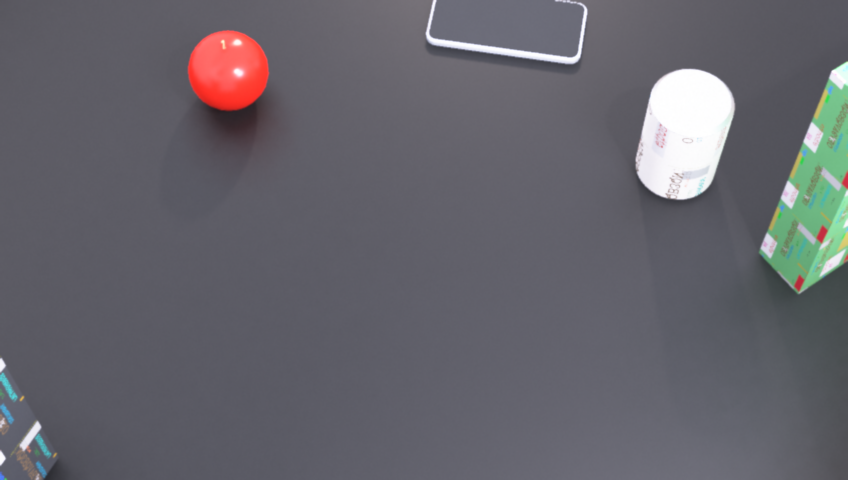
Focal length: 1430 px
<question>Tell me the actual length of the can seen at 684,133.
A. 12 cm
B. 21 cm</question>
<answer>A</answer>
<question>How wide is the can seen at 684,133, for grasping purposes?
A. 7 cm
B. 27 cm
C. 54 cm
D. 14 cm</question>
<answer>A</answer>
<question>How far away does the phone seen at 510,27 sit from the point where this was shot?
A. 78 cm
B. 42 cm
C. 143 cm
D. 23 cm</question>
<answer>C</answer>
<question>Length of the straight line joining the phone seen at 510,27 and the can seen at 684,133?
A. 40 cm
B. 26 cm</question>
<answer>B</answer>
